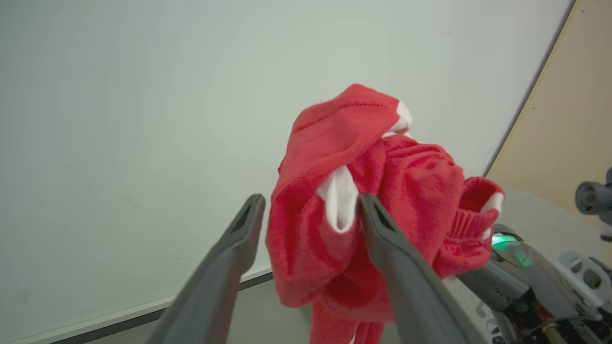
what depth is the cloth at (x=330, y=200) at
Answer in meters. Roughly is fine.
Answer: 0.09 meters
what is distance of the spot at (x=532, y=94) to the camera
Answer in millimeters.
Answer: 1186 millimeters
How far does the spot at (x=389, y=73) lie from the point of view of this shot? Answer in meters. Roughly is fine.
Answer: 0.66 meters
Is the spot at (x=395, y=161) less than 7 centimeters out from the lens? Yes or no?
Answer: no
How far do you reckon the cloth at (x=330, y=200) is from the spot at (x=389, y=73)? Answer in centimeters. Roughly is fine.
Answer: 69 centimeters
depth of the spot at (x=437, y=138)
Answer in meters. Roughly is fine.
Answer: 0.95 meters
